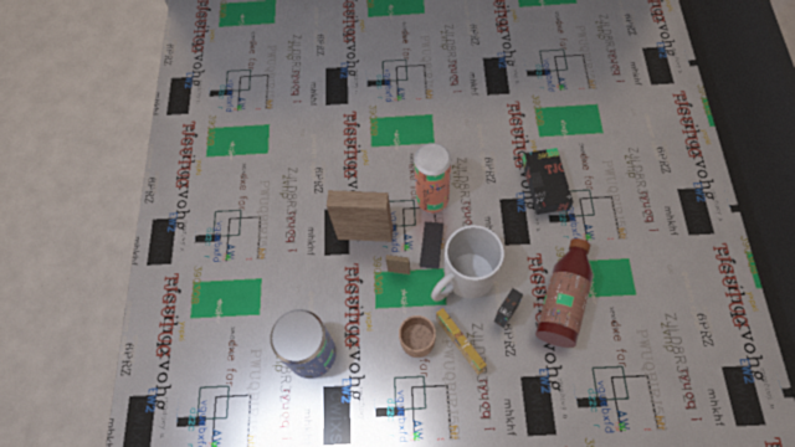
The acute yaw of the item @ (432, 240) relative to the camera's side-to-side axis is 83°.
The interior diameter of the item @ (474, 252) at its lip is 7.5 centimeters.
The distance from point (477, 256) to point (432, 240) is 7.3 centimeters.
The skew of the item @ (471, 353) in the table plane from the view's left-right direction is 55°.
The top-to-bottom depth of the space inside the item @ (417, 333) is 3.7 centimeters.
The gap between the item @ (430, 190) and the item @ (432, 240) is 2.1 centimeters.
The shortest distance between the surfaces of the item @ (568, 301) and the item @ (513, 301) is 3.2 centimeters.
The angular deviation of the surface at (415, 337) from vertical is 90°.
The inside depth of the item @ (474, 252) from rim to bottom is 9.5 centimeters.
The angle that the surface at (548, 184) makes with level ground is 0°.
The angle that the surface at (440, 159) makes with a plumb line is 89°.
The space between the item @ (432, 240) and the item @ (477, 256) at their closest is 1.0 centimeters.
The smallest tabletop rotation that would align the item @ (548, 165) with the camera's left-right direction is 81°.
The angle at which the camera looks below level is 66°.
